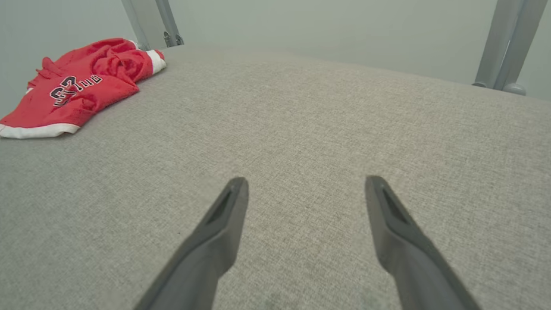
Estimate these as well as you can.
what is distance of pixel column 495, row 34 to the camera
49.5 cm

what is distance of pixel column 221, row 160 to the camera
24.1 cm

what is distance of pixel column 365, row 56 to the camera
67.0 cm

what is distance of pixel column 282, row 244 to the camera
17.2 cm

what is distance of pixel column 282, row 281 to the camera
15.5 cm

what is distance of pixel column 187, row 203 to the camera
21.2 cm

